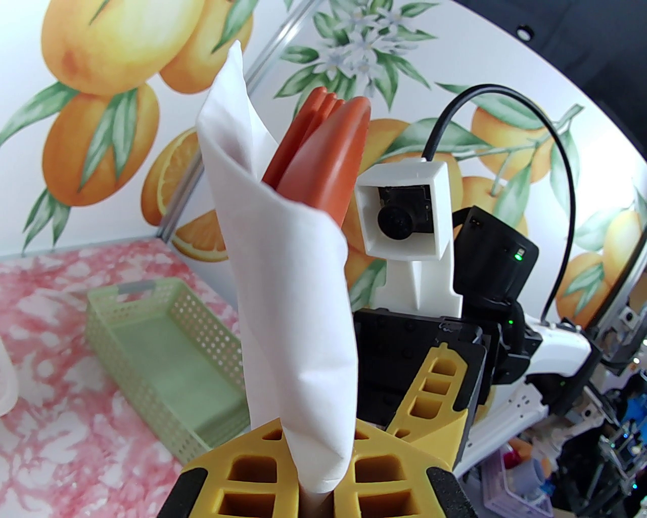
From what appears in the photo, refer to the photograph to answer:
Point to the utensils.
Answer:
[323, 146]

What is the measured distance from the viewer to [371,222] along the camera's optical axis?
0.532ft

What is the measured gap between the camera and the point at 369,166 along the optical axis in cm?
70.3

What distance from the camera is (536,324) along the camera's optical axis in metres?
0.28

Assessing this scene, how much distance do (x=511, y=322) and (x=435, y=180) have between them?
16.1 centimetres

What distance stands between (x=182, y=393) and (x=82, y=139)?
0.46 metres

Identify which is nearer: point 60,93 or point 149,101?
point 60,93

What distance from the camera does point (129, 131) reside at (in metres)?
0.55

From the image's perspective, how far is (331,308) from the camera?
4.7cm

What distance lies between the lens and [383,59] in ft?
2.15

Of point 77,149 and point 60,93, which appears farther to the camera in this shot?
point 77,149

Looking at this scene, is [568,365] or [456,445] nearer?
[456,445]

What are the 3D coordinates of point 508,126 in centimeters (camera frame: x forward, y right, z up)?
(59.7, 41.5, 28.5)

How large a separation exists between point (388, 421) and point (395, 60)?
0.73m

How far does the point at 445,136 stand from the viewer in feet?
2.12

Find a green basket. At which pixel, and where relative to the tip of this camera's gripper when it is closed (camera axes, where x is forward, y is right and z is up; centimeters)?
(167, 364), offset (40.7, -23.5, -12.4)

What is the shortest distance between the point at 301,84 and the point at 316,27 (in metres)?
0.17

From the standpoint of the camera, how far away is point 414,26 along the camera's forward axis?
2.035 ft

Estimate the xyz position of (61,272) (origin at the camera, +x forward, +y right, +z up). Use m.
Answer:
(0.487, -0.461, -0.022)
